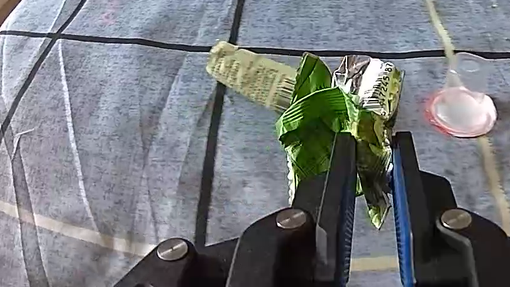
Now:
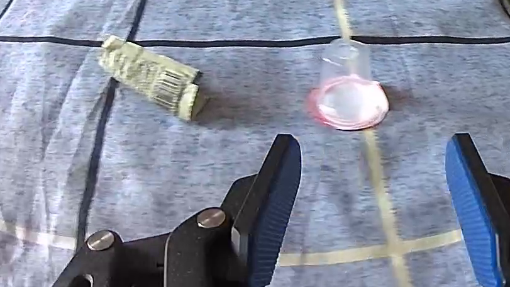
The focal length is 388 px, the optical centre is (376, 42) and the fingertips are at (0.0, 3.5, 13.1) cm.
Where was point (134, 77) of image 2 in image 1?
[250, 84]
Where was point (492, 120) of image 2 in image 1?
out of view
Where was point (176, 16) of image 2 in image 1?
[278, 24]
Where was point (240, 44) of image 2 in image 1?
[350, 54]
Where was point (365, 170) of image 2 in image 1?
[484, 174]
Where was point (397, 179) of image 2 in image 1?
out of view
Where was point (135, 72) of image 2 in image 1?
[251, 79]
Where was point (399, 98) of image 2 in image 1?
[504, 108]
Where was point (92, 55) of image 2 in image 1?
[191, 60]
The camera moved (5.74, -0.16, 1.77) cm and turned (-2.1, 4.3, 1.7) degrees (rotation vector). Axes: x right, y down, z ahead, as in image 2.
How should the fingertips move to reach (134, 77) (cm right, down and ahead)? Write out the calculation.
Match in image 1: (250, 84)
Lens distortion: too large to triangulate
Depth: about 21.0 cm
Right of the camera: about -15.2 cm
Down from the camera: about 2.2 cm
From the fingertips = (right, down, depth) - fingertips = (-15.2, 2.2, 21.0) - (0.0, 3.5, 13.1) = (-15.2, -1.3, 7.9) cm
Would closing now pinch that exact spot? no
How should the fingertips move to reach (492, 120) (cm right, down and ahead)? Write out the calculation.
Match in image 1: out of view, so can't triangulate
Depth: about 24.8 cm
Right of the camera: about 7.8 cm
Down from the camera: about 5.2 cm
From the fingertips = (right, down, depth) - fingertips = (7.8, 5.2, 24.8) - (0.0, 3.5, 13.1) = (7.8, 1.7, 11.7) cm
Would closing now pinch that exact spot? no
